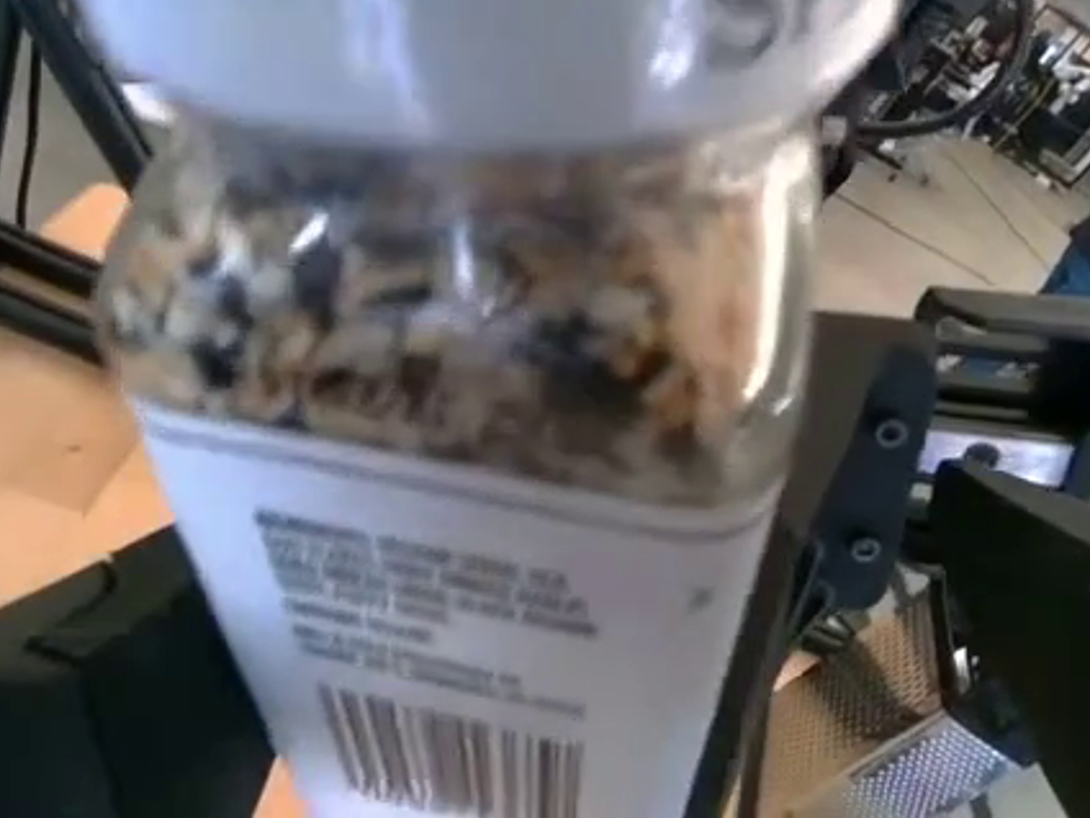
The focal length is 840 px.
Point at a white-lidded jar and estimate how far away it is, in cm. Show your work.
Pixel: (453, 297)
Endpoints: (109, 357), (803, 357)
Size in the image = 803 − 109 = 694 px
Actual size ≈ 4.3 cm
Distance from the camera = focal length × actual size / size in the image = 840 × 4.3 / 694 = 5.2 cm
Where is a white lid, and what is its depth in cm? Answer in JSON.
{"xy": [464, 21], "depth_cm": 4.1}
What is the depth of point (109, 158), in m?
0.455
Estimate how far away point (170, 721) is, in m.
0.069
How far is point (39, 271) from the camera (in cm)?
55.3
